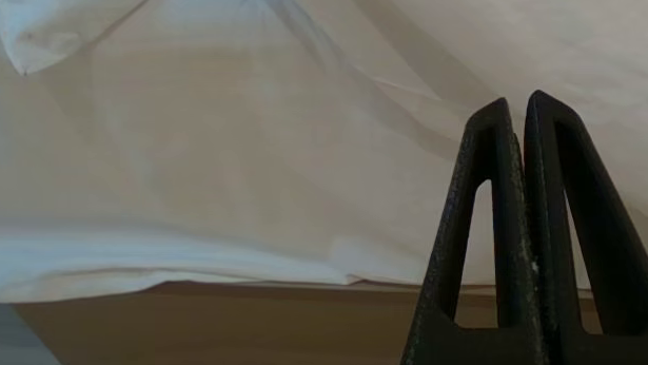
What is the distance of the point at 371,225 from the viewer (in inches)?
20.93

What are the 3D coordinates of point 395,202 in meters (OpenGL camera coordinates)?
(0.055, -0.014, -0.505)

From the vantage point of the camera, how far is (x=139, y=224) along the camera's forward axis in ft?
2.085

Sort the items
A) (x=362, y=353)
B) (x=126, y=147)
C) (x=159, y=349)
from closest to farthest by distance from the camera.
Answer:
(x=126, y=147), (x=362, y=353), (x=159, y=349)

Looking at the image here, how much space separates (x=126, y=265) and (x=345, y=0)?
35.1 centimetres

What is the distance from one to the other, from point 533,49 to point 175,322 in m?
0.601

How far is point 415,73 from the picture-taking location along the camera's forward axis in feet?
1.345

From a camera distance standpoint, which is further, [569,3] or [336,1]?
[336,1]

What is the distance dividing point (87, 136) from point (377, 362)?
0.388 m

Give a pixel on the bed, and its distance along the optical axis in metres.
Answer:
(227,332), 0.800 metres

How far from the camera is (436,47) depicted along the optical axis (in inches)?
14.89

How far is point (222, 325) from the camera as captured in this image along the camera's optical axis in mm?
787

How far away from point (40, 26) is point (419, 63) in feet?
0.874

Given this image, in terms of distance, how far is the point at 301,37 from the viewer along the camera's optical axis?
0.469 metres

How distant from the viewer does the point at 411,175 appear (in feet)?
1.594

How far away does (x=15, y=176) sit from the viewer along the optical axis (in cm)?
64.9

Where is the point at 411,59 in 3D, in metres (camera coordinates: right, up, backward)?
(0.053, 0.073, -0.402)

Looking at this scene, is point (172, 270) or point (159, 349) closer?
point (172, 270)
